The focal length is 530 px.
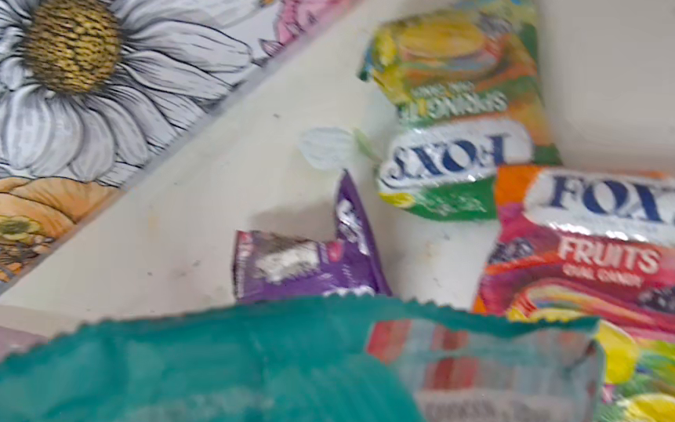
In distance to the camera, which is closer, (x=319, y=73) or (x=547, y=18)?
(x=547, y=18)

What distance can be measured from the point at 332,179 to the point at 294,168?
0.042 meters

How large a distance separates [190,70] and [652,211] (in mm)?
406

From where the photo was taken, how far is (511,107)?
0.333m

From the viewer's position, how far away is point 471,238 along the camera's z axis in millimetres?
360

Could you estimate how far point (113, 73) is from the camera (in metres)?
0.501

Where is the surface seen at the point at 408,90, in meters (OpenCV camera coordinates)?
(0.041, -0.065, 0.344)

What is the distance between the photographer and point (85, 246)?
23.92 inches

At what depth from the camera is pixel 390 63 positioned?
381mm

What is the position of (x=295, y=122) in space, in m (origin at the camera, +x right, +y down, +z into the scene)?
(-0.040, -0.067, 0.476)

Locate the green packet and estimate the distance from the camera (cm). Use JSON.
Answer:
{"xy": [455, 101], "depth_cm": 33.6}

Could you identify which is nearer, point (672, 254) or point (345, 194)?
point (672, 254)

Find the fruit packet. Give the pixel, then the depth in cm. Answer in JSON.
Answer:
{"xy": [633, 289], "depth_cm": 27.3}

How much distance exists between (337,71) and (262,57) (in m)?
0.107

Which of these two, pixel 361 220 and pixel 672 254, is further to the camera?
pixel 361 220

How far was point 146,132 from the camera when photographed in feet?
1.880

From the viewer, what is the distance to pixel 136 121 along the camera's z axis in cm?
55.6

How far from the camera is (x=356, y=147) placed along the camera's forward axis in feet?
1.422

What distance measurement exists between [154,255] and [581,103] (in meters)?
0.398
